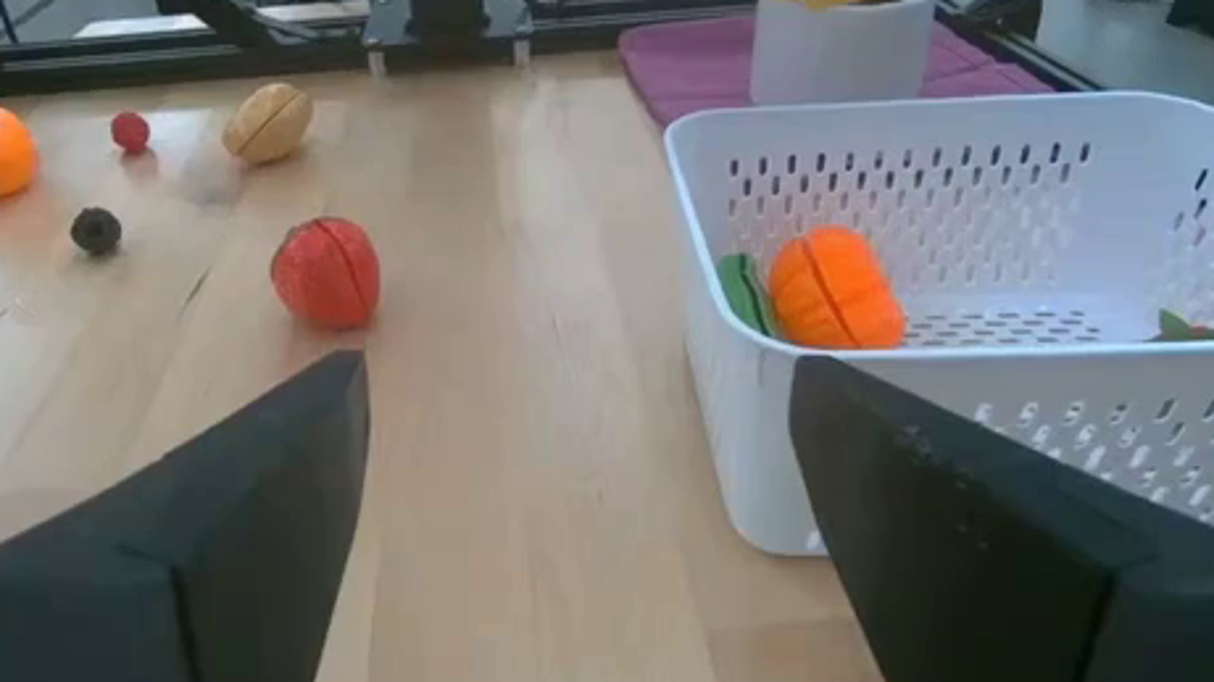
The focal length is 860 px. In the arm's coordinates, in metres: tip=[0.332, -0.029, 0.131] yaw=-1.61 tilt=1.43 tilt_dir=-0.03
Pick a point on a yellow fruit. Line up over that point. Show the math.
Yellow fruit: pixel (275, 117)
Going straight down, the gripper lands: below the picture
Error right in the picture ≈ -0.156 m
Error up in the picture ≈ 0.394 m
Picture right, in the arm's axes = (cos(yaw), sin(yaw)) = (cos(-1.61), sin(-1.61)) = (-0.039, -0.999)
Picture up, in the arm's axes = (-sin(yaw), cos(yaw)) = (0.999, -0.039)
Move = error right × picture right + error up × picture up = -0.156 × (-0.039, -0.999) + 0.394 × (0.999, -0.039) = (0.400, 0.140) m
New position = tip + move = (0.332, -0.029) + (0.400, 0.140) = (0.732, 0.111) m
Distance to move = √(0.400² + 0.140²) = 0.424 m
Lined up to begin with (within 0.02 m)? 0.424 ≥ 0.02, so no
